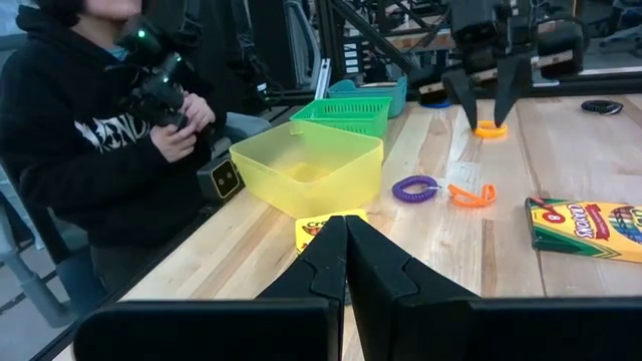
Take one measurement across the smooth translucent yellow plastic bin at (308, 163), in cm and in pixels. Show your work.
Real span ≈ 18.9 cm
Opposite edges: (242, 177), (382, 158)
Span in pixels = √((382 − 242)² + (177 − 158)²) = 141 px
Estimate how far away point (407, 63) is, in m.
0.68
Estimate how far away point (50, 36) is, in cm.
48.3
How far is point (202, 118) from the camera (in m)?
0.48
